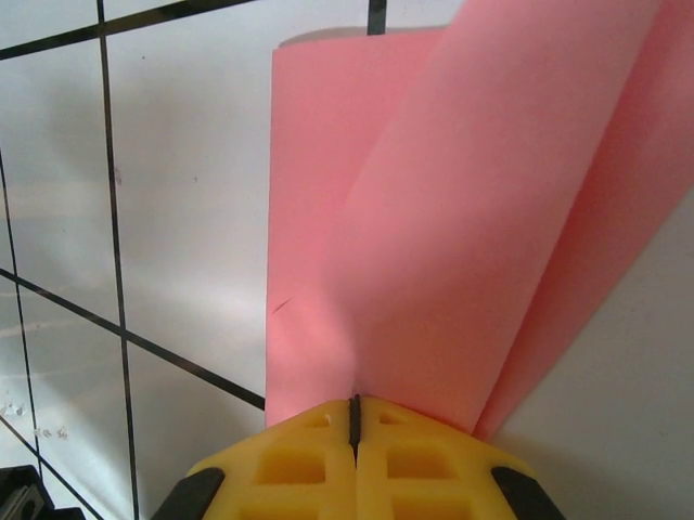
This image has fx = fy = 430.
- How far does the camera sit from the paper at (457,216)? No need to be exact.
- About 0.07 metres
- How far does the camera sit from pixel (15,453)? No need to be exact.
- About 0.25 metres
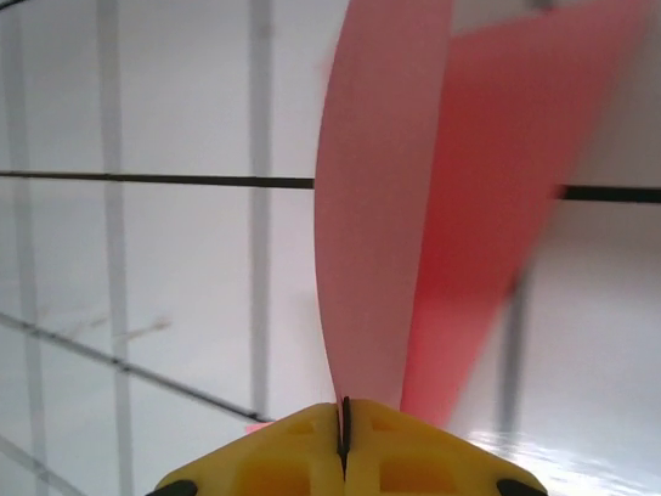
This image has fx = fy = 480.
- How far does the camera sit from the paper plane at (383,198)? No need to be exact.
- About 0.15 metres
- How far does the camera sit from pixel (267,311)? No need to be exact.
- About 0.19 metres
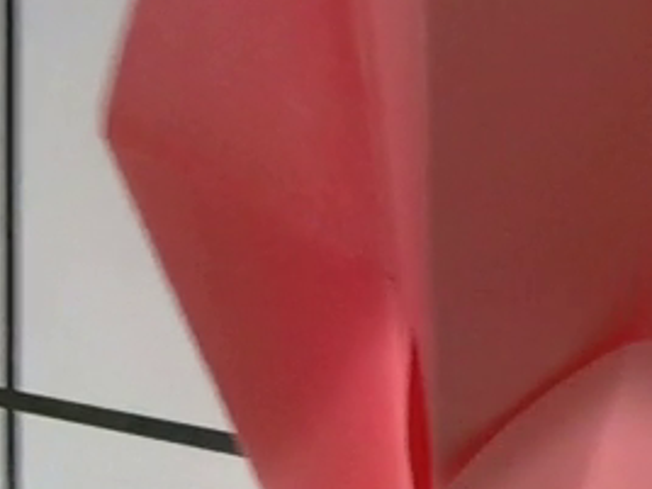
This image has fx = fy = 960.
- How far does the camera sit from the creased red paper at (628,69)? No need to be exact.
- About 0.12 metres
- How far does the camera sit from pixel (154,385)? No need to be exact.
- About 0.18 metres
